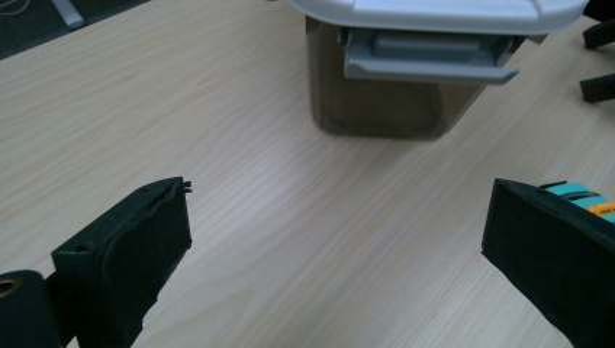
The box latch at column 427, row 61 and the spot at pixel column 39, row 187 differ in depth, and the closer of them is the box latch at column 427, row 61.
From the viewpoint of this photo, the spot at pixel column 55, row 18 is 1468mm away.
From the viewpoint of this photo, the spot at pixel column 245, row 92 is 308mm away.
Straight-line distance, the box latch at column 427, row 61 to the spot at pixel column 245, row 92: 183mm.
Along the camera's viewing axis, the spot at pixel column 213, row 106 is 297mm out.
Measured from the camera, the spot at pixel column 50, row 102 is 298mm away.
